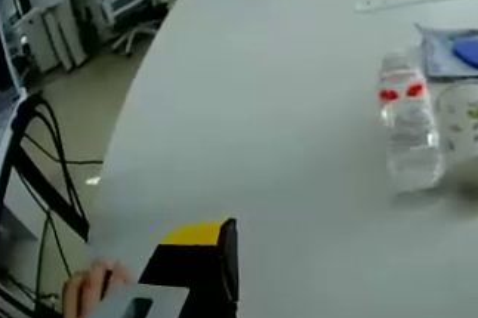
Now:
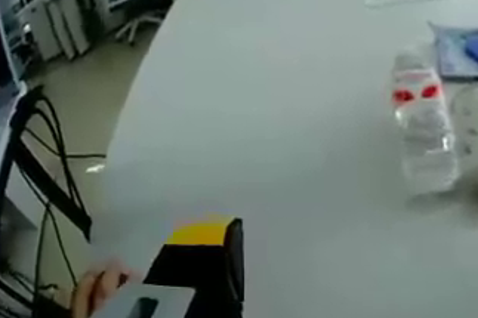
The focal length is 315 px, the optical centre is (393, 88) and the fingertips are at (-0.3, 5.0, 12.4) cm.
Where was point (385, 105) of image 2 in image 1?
[373, 106]
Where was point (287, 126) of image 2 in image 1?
[279, 129]
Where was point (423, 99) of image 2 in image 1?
[407, 98]
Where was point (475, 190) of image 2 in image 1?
[462, 186]
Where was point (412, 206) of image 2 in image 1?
[398, 202]
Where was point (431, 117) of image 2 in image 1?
[416, 115]
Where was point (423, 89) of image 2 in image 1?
[408, 88]
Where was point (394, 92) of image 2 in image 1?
[380, 92]
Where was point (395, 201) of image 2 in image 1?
[383, 199]
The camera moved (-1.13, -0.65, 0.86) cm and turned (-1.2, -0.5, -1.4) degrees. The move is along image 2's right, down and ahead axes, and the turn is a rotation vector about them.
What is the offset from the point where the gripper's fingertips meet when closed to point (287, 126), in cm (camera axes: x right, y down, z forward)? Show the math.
Same point in image 1: (279, 129)
Lens distortion: small
Corrected for the turn = (279, 129) rotated by (1.2, 0.5, 1.4) degrees = (281, 119)
Parallax in y = 119 - 126 = -7 px, too small to triangulate
Depth by eye: about 32.9 cm
Right of the camera: about -11.6 cm
Down from the camera: about 4.2 cm
From the fingertips = (right, down, depth) - fingertips = (-11.6, 4.2, 32.9) - (-0.3, 5.0, 12.4) = (-11.3, -0.8, 20.5) cm
Would the fingertips close on that exact spot? no
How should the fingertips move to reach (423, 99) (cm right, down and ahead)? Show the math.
Same point in image 1: (407, 98)
Lens distortion: too large to triangulate
Depth by eye: about 28.2 cm
Right of the camera = (x - centre x) * depth / focal length = (423 - 393) * 28.2 / 315 = 2.7 cm
Down from the camera = (y - centre y) * depth / focal length = (99 - 88) * 28.2 / 315 = 1.0 cm
From the fingertips = (right, down, depth) - fingertips = (2.7, 1.0, 28.2) - (-0.3, 5.0, 12.4) = (3.0, -4.0, 15.8) cm
Would the fingertips close on that exact spot? no
